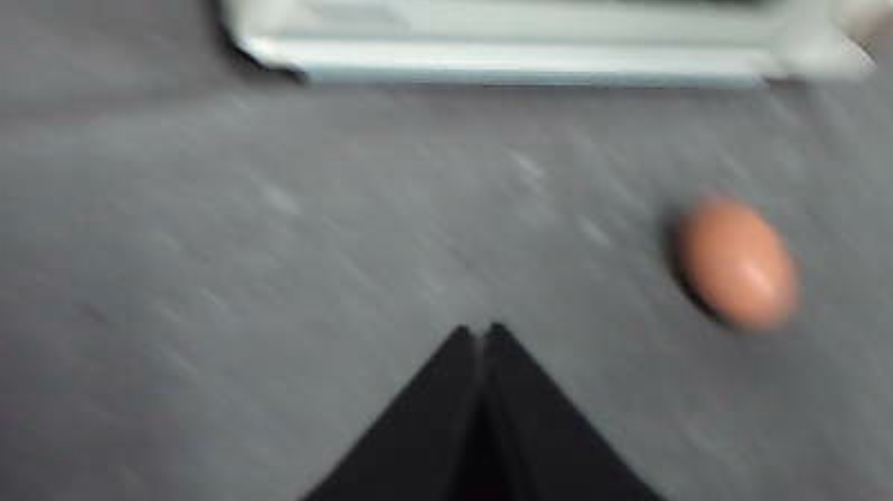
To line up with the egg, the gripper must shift right.
